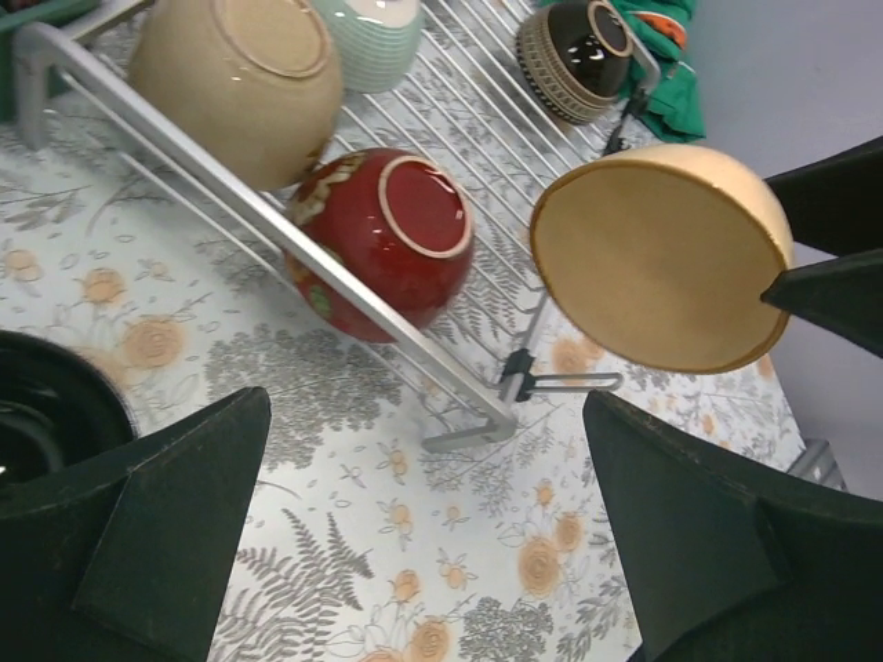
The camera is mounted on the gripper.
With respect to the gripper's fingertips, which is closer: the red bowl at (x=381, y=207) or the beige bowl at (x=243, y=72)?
red bowl

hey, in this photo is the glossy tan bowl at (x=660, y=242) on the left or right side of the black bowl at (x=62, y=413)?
right

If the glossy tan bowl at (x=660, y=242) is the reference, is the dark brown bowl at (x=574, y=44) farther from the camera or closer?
farther

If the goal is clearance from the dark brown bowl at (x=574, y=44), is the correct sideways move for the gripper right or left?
left

